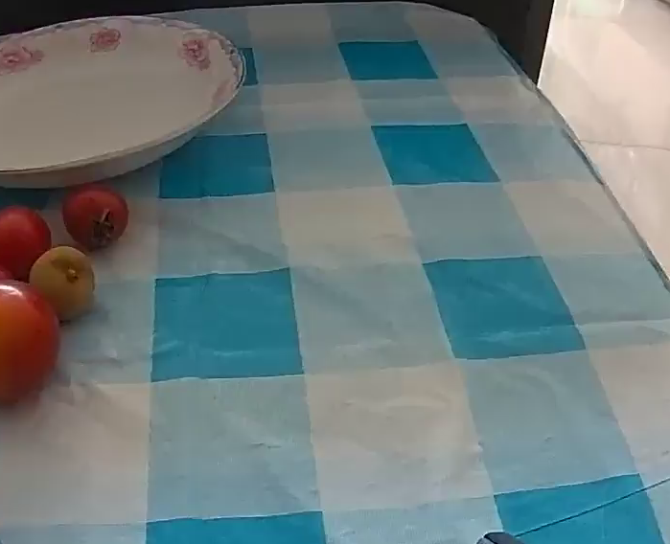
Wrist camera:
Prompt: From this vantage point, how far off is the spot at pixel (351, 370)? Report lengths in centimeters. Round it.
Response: 26 cm

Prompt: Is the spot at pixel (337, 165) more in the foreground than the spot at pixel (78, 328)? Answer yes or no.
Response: No

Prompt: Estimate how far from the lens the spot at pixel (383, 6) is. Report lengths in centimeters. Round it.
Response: 51 cm

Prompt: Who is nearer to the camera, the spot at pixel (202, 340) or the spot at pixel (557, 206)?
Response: The spot at pixel (202, 340)

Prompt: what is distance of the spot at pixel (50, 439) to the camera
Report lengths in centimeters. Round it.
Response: 23 cm

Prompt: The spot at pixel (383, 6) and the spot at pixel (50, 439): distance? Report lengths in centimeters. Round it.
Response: 41 cm

